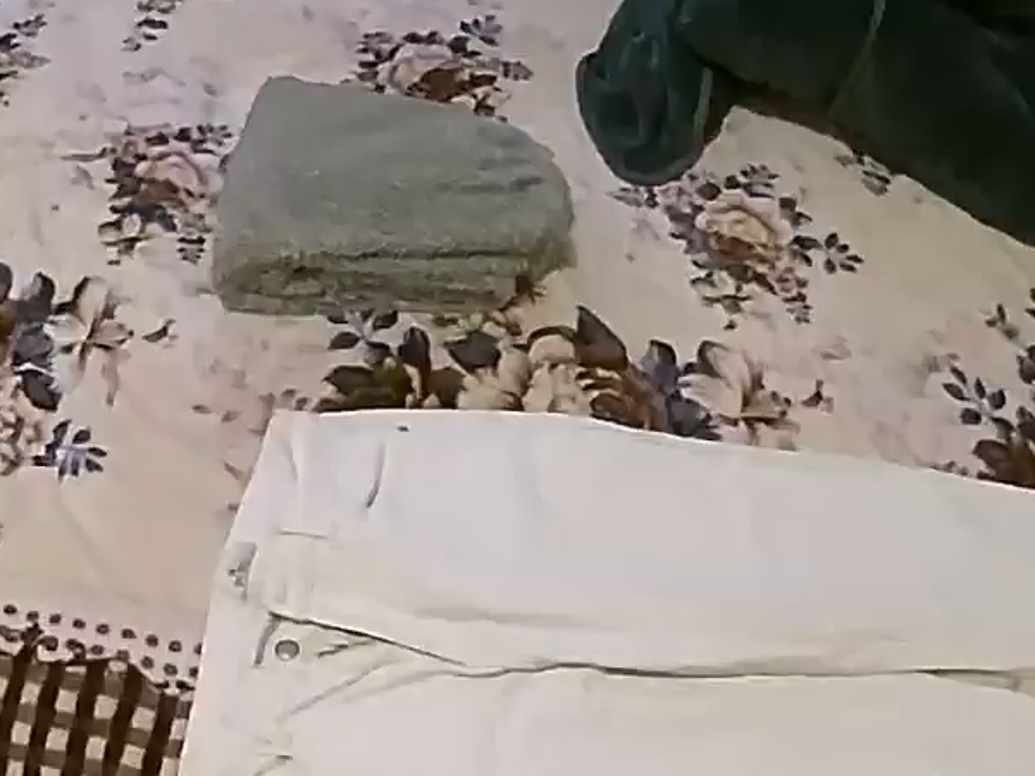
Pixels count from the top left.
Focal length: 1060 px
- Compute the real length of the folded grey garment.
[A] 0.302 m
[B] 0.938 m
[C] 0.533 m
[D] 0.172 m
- [A]
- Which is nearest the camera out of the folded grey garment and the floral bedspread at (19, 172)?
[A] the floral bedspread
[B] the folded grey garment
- [B]
